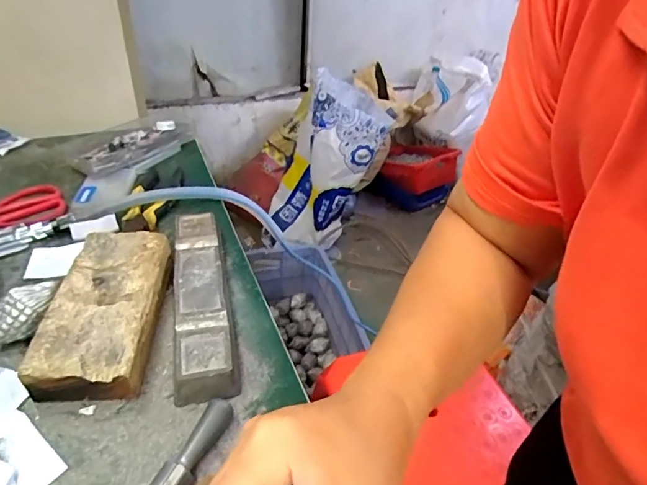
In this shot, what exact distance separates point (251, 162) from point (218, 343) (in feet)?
4.320

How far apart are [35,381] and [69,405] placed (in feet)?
0.122

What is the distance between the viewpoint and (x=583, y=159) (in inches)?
8.30

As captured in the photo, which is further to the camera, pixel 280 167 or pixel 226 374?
pixel 280 167

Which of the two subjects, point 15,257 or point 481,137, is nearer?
point 481,137

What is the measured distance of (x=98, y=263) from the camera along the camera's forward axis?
45.4cm

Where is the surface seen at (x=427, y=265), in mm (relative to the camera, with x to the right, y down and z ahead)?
(74, 16, 320)

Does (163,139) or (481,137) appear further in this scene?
(163,139)

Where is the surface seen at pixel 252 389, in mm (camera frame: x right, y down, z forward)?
(-64, 132, 402)

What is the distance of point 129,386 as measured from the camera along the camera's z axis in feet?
1.231

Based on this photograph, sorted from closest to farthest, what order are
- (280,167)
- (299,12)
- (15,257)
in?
(15,257) < (299,12) < (280,167)

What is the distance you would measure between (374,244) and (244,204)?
105.5 centimetres

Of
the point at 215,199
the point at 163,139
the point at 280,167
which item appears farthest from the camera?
the point at 280,167

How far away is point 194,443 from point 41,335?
167mm

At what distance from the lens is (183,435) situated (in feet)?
1.201

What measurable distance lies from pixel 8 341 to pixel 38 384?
8.0 cm

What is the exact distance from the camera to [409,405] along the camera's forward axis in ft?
0.768

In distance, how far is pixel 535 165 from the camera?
0.790 feet

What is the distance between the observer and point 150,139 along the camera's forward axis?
2.338 ft

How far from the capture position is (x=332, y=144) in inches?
53.19

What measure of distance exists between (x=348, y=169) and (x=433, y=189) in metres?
0.559

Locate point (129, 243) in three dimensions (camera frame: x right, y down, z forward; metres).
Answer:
(-0.206, 0.001, 0.478)

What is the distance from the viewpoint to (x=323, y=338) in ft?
4.112
